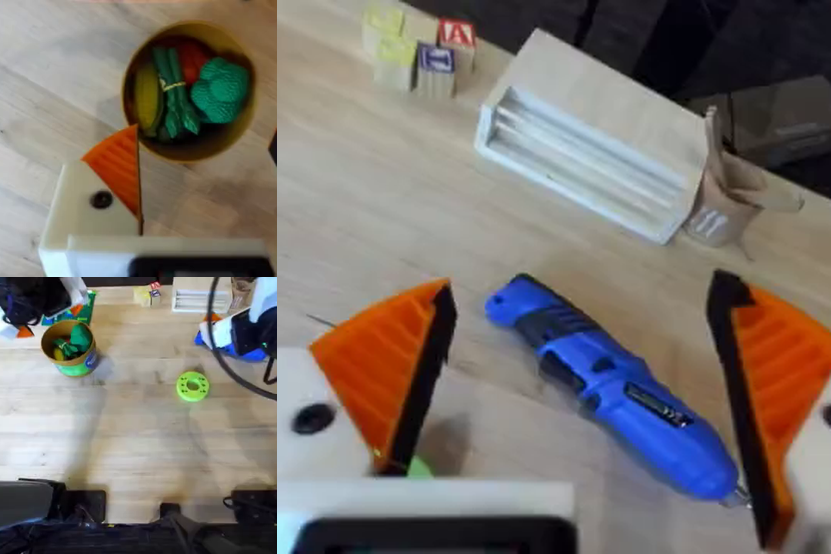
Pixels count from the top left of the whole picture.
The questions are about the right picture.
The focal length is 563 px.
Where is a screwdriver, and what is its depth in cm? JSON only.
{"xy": [614, 384], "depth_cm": 38.0}
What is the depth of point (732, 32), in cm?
246.9
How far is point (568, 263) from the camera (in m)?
0.467
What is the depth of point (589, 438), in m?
0.401
